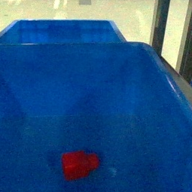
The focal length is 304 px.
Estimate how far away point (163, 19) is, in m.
1.010
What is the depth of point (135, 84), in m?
0.611
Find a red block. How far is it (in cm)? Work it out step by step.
Location: (81, 165)
Endpoints: (79, 150), (82, 178)
Size in pixels = √((82 - 79)² + (178 - 150)²) = 28 px
True size ≈ 4.4 cm
Depth = focal length × true size / size in pixels = 304 × 4.4 / 28 = 47.8 cm
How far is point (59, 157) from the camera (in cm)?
53.3
